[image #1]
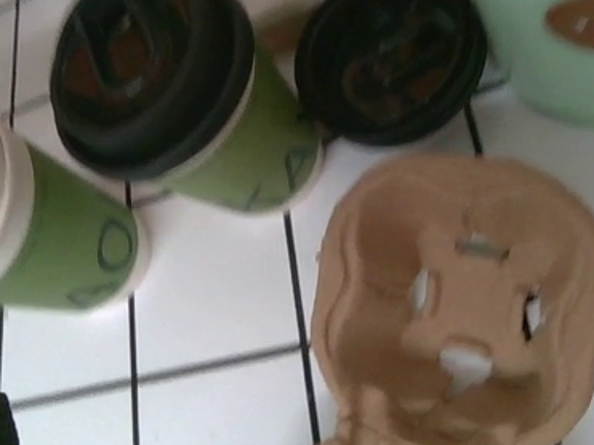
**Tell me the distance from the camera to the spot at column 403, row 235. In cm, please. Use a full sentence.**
The z-distance from the camera to the spot at column 403, row 235 is 25.9 centimetres.

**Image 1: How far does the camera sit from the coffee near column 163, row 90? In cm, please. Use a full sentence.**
The camera depth at the coffee near column 163, row 90 is 21.9 centimetres.

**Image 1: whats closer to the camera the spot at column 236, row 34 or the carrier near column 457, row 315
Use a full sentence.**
Of the spot at column 236, row 34 and the carrier near column 457, row 315, the camera is closer to the spot at column 236, row 34.

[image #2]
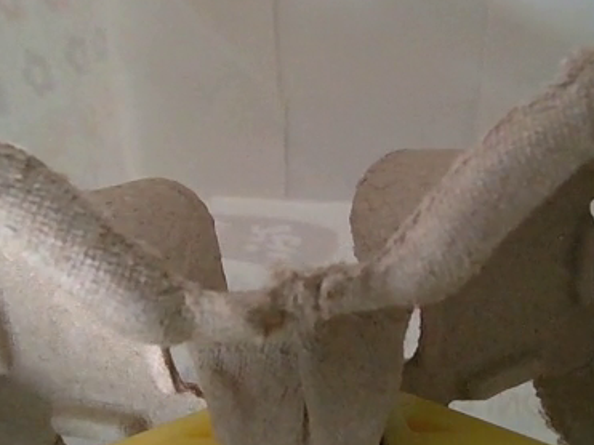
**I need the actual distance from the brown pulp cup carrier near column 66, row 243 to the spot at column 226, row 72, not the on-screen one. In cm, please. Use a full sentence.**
Measured point to point, the brown pulp cup carrier near column 66, row 243 and the spot at column 226, row 72 are 22.0 centimetres apart.

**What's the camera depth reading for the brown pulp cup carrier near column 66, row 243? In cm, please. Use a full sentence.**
Measured from the camera, the brown pulp cup carrier near column 66, row 243 is 5.9 centimetres away.

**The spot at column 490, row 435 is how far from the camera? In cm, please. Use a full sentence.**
The camera depth at the spot at column 490, row 435 is 7.6 centimetres.

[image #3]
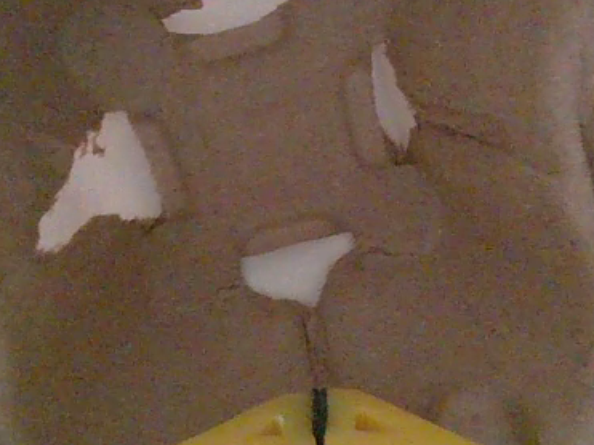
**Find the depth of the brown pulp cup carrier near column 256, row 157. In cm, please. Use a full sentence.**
The brown pulp cup carrier near column 256, row 157 is at a depth of 11.8 centimetres.

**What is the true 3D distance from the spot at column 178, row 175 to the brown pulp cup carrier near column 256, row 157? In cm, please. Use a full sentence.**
The distance separating the spot at column 178, row 175 and the brown pulp cup carrier near column 256, row 157 is roughly 1.5 centimetres.

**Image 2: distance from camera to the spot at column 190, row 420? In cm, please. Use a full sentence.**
The spot at column 190, row 420 appears at a camera distance of 8.2 centimetres.

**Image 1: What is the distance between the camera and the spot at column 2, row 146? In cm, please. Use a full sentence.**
The distance from the camera to the spot at column 2, row 146 is 25.8 centimetres.

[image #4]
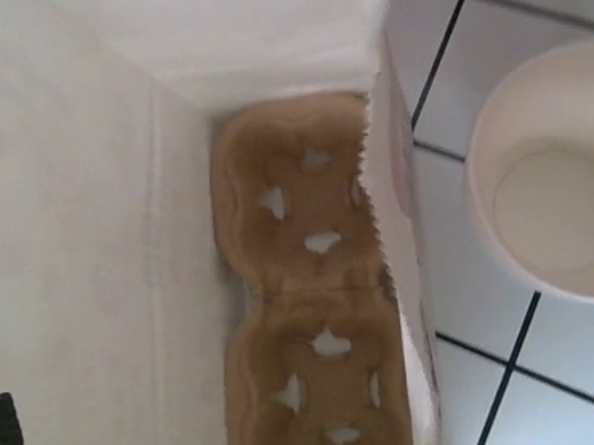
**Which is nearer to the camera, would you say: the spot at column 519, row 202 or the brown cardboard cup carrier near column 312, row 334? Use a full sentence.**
Comparing how far the spot at column 519, row 202 and the brown cardboard cup carrier near column 312, row 334 are from the camera, the nearer is the spot at column 519, row 202.

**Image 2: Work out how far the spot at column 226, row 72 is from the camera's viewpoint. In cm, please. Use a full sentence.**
As far as I can tell, the spot at column 226, row 72 is 26.9 centimetres from the camera.

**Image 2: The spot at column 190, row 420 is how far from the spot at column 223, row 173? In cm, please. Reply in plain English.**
Straight-line distance, the spot at column 223, row 173 to the spot at column 190, row 420: 20.4 centimetres.

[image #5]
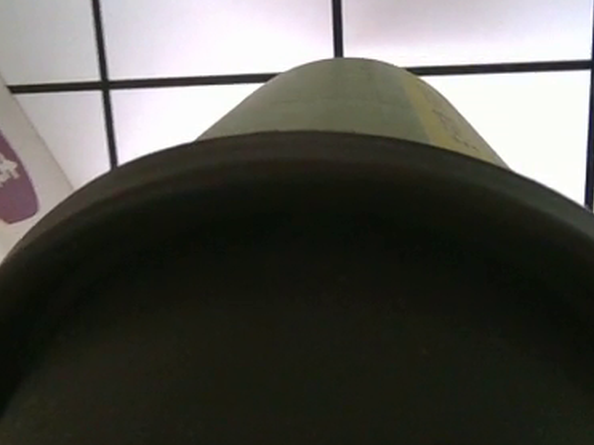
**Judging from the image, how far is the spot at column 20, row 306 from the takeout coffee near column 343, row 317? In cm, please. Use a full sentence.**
The takeout coffee near column 343, row 317 lies at a distance from the spot at column 20, row 306 of about 3.3 centimetres.

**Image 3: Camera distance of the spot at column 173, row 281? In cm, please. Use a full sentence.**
The camera is separated from the spot at column 173, row 281 by 12.1 centimetres.

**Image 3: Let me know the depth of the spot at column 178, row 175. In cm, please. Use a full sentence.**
The distance from the camera to the spot at column 178, row 175 is 11.7 centimetres.

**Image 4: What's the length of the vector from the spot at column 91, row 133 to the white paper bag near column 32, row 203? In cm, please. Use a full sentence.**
The spot at column 91, row 133 and the white paper bag near column 32, row 203 are 4.6 centimetres apart.

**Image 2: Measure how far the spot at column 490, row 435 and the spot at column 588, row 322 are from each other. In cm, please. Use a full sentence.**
The real-world distance between the spot at column 490, row 435 and the spot at column 588, row 322 is approximately 4.3 centimetres.

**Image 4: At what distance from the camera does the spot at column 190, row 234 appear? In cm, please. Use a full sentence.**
The depth of the spot at column 190, row 234 is 33.2 centimetres.

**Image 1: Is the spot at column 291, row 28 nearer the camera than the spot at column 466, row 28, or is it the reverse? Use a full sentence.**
When the spot at column 291, row 28 and the spot at column 466, row 28 are compared by distance to the camera, the closer is the spot at column 466, row 28.

